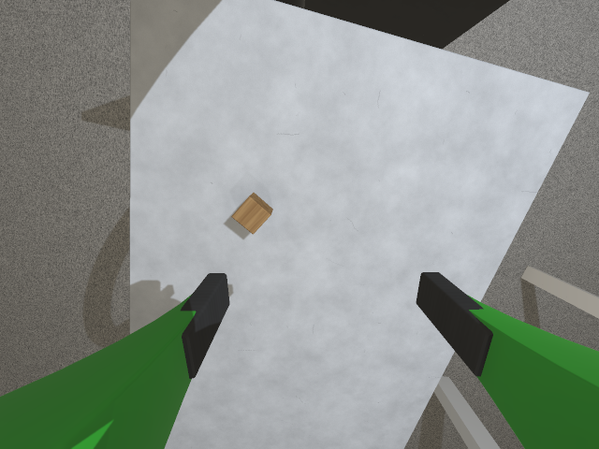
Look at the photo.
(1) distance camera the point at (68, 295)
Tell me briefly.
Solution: It's 136.6 cm away.
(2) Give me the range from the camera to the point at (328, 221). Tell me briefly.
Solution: 34.9 cm or so.
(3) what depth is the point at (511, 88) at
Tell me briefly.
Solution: Looks like 30.3 cm.
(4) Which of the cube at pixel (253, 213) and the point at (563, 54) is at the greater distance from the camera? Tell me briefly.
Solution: I think the point at (563, 54).
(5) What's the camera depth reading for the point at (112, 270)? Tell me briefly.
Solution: The camera is 133.0 cm from the point at (112, 270).
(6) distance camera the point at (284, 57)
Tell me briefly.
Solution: I'd say 28.3 cm.
